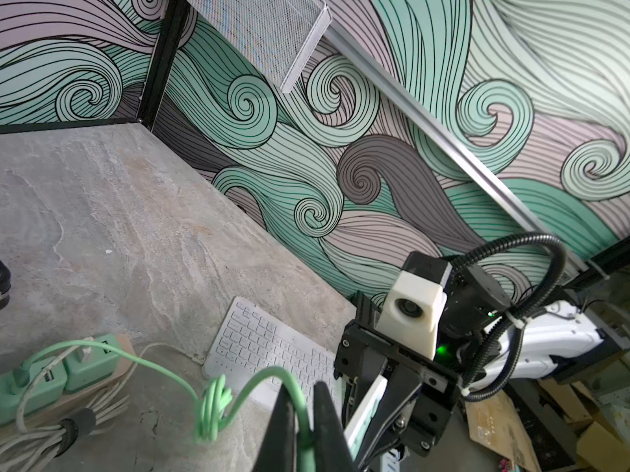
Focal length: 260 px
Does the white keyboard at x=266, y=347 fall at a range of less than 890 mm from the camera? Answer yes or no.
yes

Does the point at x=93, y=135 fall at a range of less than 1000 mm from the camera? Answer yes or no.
yes

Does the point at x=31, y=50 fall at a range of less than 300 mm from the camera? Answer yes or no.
no

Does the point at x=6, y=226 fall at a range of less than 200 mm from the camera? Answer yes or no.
no

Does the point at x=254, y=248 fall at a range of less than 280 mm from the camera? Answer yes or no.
no

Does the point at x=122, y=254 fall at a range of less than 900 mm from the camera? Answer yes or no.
yes

